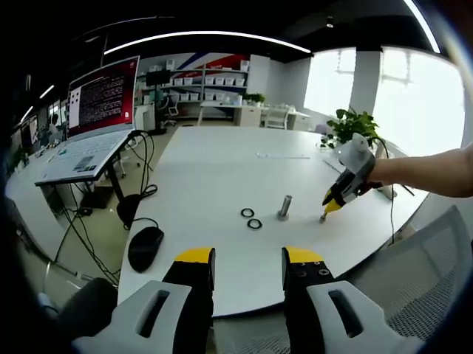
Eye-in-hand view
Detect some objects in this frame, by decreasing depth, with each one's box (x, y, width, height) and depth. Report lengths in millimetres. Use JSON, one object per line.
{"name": "white storage bin", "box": [205, 93, 9, 8], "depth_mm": 4581}
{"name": "white storage bin", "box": [205, 77, 9, 8], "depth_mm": 4359}
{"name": "white storage bin", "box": [240, 60, 10, 12], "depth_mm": 4284}
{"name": "white chair", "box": [263, 108, 26, 22], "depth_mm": 3235}
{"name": "green potted plant", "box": [320, 108, 58, 41], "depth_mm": 870}
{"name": "metal bolt", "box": [276, 195, 17, 26], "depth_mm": 391}
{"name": "black computer mouse", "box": [128, 226, 36, 47], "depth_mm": 234}

